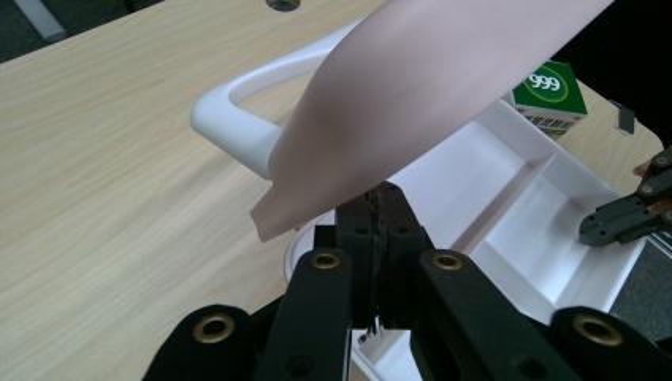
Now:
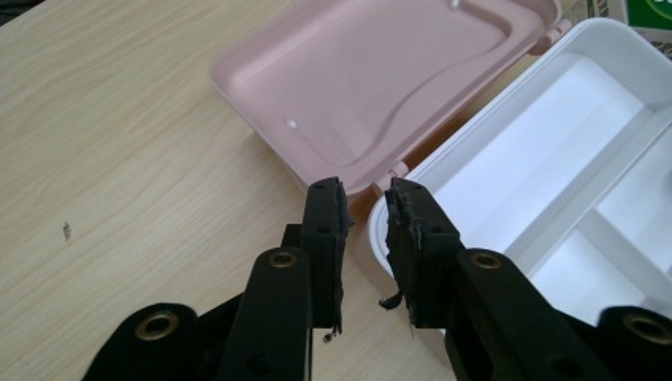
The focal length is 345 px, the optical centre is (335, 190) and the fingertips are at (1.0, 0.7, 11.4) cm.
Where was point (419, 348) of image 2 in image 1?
out of view
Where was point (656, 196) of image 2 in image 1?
[543, 235]
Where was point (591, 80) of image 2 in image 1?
[483, 141]
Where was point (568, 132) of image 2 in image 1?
[468, 183]
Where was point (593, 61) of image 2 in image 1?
[485, 127]
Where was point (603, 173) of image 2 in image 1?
[498, 217]
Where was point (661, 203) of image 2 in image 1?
[547, 242]
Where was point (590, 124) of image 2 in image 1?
[485, 176]
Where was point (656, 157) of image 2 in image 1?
[539, 203]
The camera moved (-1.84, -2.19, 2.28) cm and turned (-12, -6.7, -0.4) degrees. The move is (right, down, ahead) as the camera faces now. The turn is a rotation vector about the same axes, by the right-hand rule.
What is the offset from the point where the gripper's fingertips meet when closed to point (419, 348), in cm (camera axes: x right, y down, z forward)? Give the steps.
Same point in image 1: out of view, so can't triangulate
Depth ~ 28.4 cm
Right of the camera = (x - centre x) * depth / focal length = (419 - 335) * 28.4 / 345 = 6.9 cm
Down from the camera = (y - centre y) * depth / focal length = (348 - 190) * 28.4 / 345 = 13.0 cm
From the fingertips = (right, down, depth) - fingertips = (6.9, 13.0, 28.4) - (1.0, 0.7, 11.4) = (5.9, 12.3, 17.0) cm
Is that point where the fingertips would close? no
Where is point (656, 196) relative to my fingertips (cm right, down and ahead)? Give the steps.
Same point in image 1: (543, 235)
Lens distortion: small
Corrected for the turn = (543, 235) rotated by (12, 6.7, 0.4) degrees = (601, 165)
Parallax in x = 601 - 656 = -55 px
Pixels from centre = 601 - 335 = 266 px
Depth = (focal length * move right - pixels from centre * move ahead) / parallax = (345 * (-1.84) - 266 * 2.28) / (-55) = (-634.8 - 606.48) / (-55) = -1241.28 / (-55) = 22.6 cm
Right of the camera ~ 21.2 cm
Down from the camera ~ 0.3 cm
From the fingertips = (right, down, depth) - fingertips = (21.2, 0.3, 22.6) - (1.0, 0.7, 11.4) = (20.2, -0.4, 11.2) cm
Is that point where the fingertips would close? no
